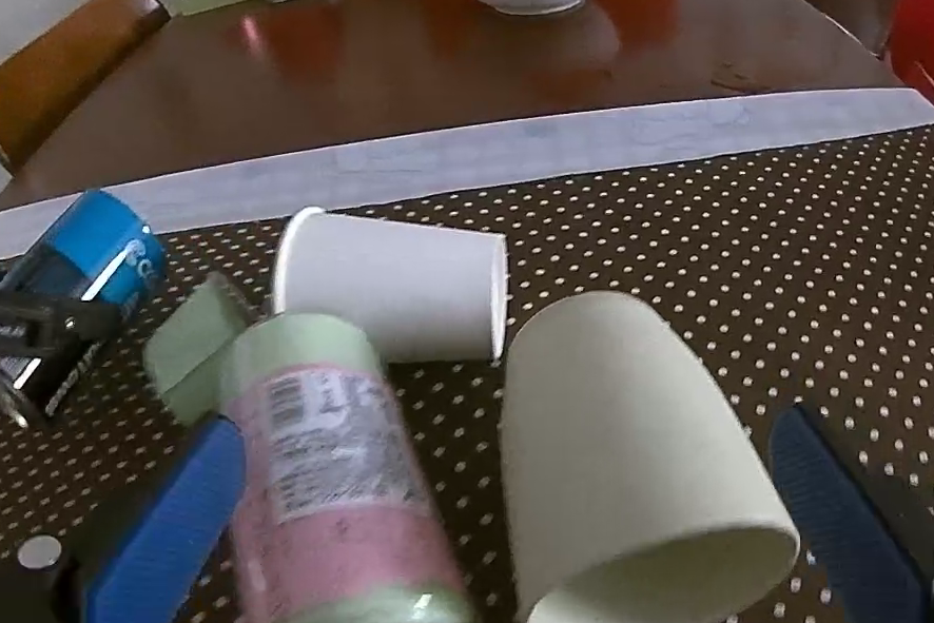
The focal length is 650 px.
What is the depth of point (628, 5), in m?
0.627
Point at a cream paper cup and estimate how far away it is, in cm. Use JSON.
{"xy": [633, 475], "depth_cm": 15.3}
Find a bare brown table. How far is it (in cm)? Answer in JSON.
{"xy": [401, 64], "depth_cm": 56.8}
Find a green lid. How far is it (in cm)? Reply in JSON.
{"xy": [190, 359], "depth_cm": 23.7}
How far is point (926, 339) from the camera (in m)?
0.254
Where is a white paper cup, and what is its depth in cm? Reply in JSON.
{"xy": [401, 286], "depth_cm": 25.1}
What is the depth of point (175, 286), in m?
0.353
